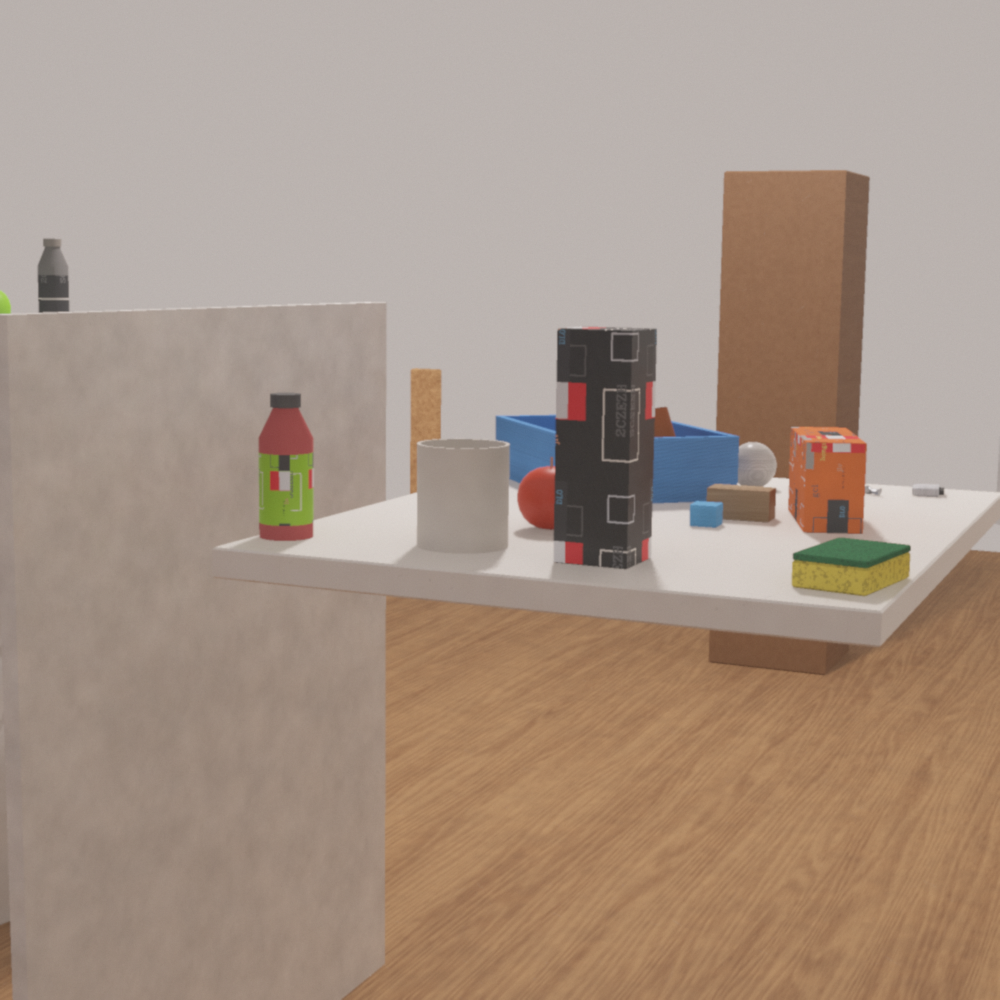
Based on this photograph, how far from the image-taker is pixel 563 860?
2.89 meters

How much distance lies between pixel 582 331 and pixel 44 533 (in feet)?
2.01

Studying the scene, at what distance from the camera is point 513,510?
1797 mm

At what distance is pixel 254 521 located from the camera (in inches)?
80.01

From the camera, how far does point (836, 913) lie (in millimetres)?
2666

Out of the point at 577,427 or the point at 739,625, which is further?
the point at 577,427

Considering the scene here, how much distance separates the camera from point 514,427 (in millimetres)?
2033

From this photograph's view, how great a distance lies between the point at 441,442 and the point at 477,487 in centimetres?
9.1

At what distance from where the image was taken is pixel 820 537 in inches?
64.64

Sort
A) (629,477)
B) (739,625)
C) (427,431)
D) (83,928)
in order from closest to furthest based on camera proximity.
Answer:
(739,625), (629,477), (83,928), (427,431)

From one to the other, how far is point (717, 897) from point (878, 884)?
293mm

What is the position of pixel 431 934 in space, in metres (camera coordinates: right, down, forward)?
(-0.108, 0.683, 2.562)

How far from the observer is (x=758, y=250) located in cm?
415.3

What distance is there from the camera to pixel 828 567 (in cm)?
136.1

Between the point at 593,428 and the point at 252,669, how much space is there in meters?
0.77

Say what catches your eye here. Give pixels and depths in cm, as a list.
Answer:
- bottle (286,472): 157.1 cm

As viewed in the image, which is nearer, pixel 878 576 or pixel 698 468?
pixel 878 576

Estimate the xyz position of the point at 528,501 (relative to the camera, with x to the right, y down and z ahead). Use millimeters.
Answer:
(29, 2, 1644)
